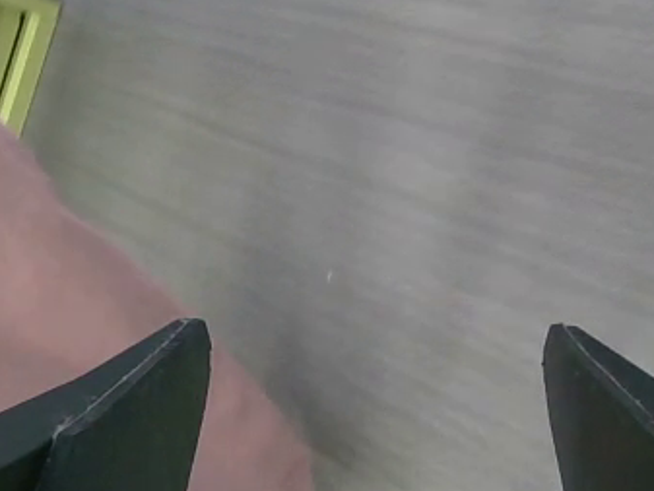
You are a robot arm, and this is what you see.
<question>Could you estimate how far the spot at pixel (484, 121) is from the camera in centimeters?</question>
<answer>37.9</answer>
<question>What is the true 3D distance from the spot at pixel (117, 191) to the spot at pixel (294, 295) in centimeters?</question>
<answer>18.9</answer>
<question>Which is nearer to us in this shot, the spot at pixel (294, 295) or the spot at pixel (53, 404)?</question>
<answer>spot at pixel (53, 404)</answer>
<question>What is the depth value of the spot at pixel (123, 486) in centimeters?</question>
<answer>10.5</answer>
